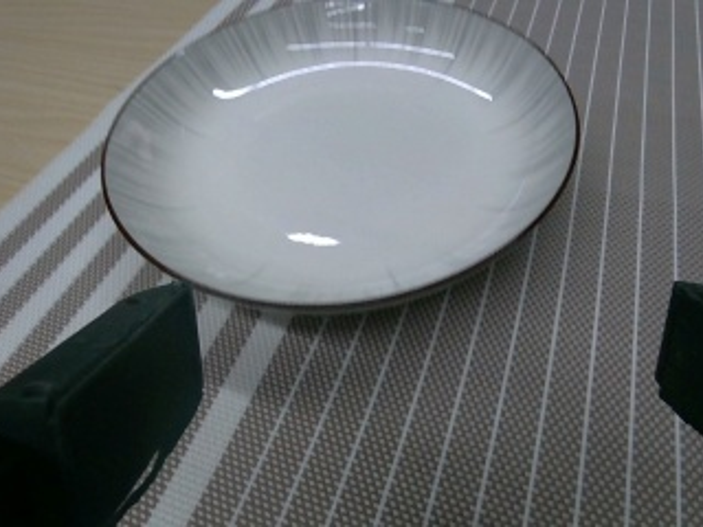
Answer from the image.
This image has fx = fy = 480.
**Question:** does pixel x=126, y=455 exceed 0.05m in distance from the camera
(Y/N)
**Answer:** Y

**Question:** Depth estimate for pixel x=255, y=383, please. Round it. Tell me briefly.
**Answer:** 0.16m or so.

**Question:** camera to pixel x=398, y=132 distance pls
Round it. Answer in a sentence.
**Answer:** The depth is 0.22m.

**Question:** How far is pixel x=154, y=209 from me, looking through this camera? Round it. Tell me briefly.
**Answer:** 0.19m.

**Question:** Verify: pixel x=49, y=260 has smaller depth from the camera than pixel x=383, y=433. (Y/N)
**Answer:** N

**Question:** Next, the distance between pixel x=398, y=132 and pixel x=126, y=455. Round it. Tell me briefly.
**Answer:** Somewhere around 0.19m.

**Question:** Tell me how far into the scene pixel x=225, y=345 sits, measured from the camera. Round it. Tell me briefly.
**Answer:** Maybe 0.17m.

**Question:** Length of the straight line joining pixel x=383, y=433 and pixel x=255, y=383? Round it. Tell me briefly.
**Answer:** About 0.05m, straight-line.

